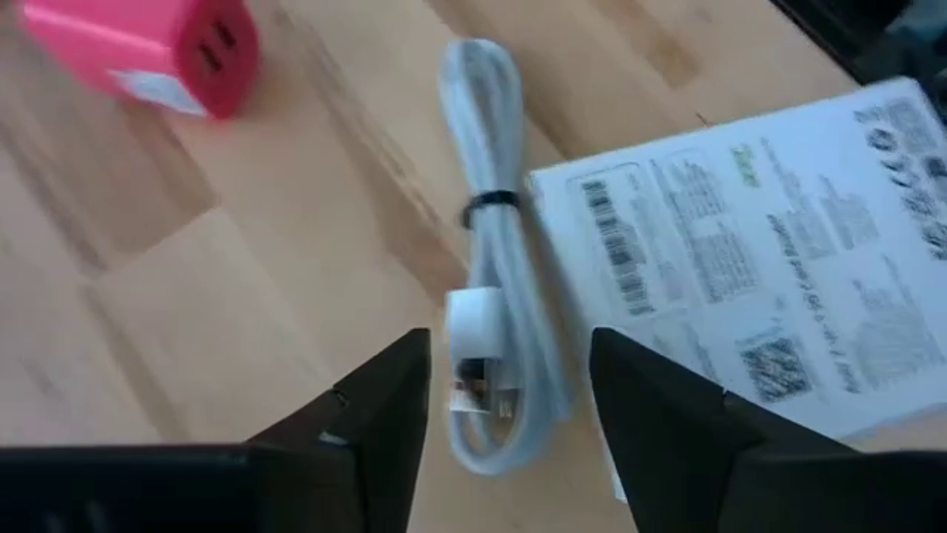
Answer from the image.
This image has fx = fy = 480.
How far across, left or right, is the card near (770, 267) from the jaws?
0.065 m to the right
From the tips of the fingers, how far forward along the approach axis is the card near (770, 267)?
0.018 m
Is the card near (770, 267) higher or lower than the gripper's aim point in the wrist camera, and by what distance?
0.015 m up
